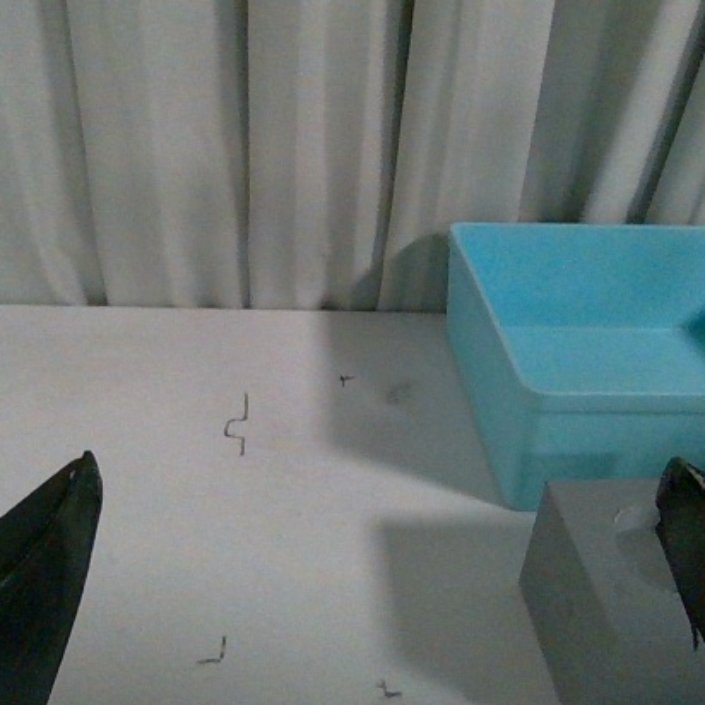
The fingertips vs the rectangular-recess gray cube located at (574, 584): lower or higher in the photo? The fingertips are higher in the photo.
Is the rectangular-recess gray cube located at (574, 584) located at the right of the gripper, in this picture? Yes
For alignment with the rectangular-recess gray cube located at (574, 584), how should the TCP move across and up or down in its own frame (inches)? It's 4.5 inches to the right and 7.5 inches down in the gripper's frame.
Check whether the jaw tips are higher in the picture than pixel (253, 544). Yes.
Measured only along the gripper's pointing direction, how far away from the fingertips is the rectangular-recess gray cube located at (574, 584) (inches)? Still 5.1 inches.
